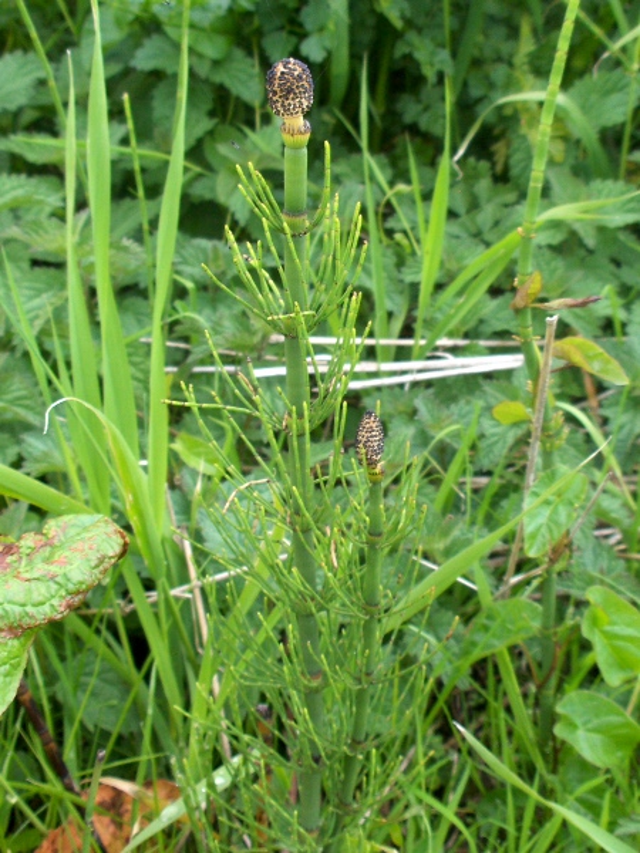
Question: Of the two, the brown speckled cone near column 289, row 88 and the green hollow stem near column 300, row 494, which is closest to the camera?
Answer: the brown speckled cone

Question: need distance the green grass blade near column 81, row 336 to the green hollow stem near column 300, row 494
In cm, please.
Answer: around 18.8 centimetres

Question: Estimate depth: the horsetail plant near column 296, row 422. In cm, please.
Answer: around 52.6 centimetres

Question: How far into the scene is the green grass blade near column 81, row 336, counting from the camera? In cm, please.
Answer: around 68.7 centimetres

